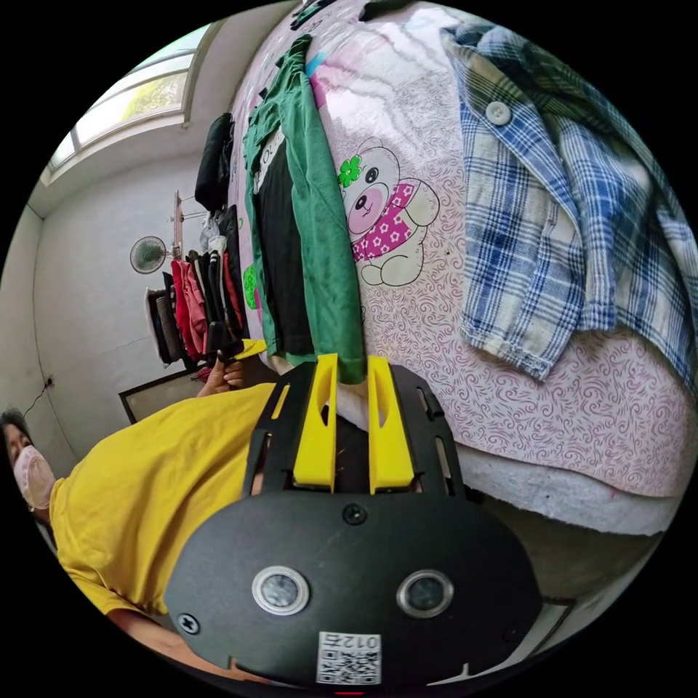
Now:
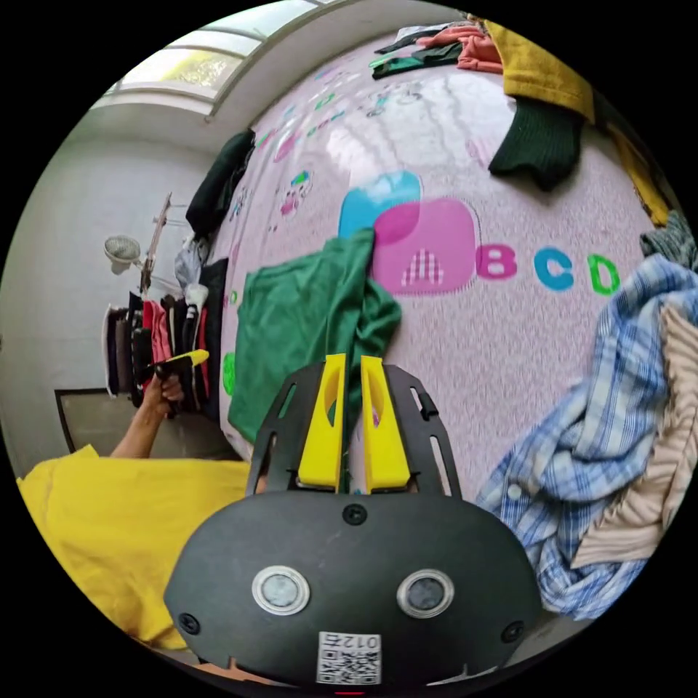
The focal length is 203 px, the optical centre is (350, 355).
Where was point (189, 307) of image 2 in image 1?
[211, 254]
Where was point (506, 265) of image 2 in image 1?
out of view
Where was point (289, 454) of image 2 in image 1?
on the gripper
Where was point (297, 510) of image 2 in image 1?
on the gripper
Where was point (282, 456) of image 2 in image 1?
on the gripper
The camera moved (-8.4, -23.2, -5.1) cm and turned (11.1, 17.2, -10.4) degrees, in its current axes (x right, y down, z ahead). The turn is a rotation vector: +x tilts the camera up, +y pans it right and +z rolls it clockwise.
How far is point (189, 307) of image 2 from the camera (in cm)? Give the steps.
In image 1: (211, 254)
Lens distortion: too large to triangulate
Estimated depth: about 59.6 cm
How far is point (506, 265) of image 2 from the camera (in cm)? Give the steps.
In image 1: out of view, so can't triangulate
Estimated depth: about 16.2 cm
